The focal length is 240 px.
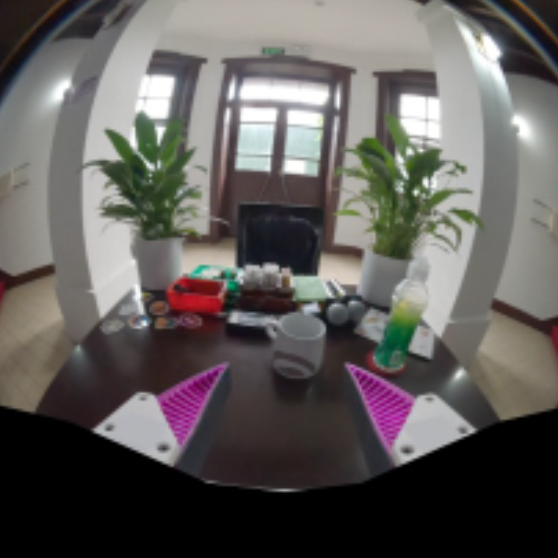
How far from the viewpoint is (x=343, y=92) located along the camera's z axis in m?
2.619

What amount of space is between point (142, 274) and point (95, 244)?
0.760m

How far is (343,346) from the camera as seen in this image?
50.8cm

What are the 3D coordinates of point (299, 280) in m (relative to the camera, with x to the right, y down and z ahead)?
(0.061, 0.004, 0.713)

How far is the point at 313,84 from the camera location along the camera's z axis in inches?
112.95

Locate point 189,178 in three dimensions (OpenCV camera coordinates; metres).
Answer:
(-1.349, -1.489, 3.200)

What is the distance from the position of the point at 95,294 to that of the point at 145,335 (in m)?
0.927

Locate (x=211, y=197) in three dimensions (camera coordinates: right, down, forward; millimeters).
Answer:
(-1006, -1194, 3326)

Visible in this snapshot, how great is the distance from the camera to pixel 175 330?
509 mm

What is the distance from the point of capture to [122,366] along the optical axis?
14.71 inches

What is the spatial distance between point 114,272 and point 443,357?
168.5cm

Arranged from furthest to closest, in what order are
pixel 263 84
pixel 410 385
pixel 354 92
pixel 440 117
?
1. pixel 263 84
2. pixel 354 92
3. pixel 440 117
4. pixel 410 385

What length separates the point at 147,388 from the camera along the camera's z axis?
34.3 centimetres

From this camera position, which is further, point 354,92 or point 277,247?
point 354,92

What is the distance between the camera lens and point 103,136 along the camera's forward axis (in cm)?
86.6

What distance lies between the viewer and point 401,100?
103.26 inches

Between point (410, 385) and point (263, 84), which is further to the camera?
point (263, 84)

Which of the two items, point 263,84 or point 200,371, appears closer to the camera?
point 200,371

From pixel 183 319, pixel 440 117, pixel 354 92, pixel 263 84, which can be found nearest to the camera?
pixel 183 319

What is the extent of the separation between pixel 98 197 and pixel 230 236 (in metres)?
3.039

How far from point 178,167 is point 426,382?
0.799m

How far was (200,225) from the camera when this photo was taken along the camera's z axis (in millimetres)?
3519

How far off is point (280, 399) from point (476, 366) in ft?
5.963
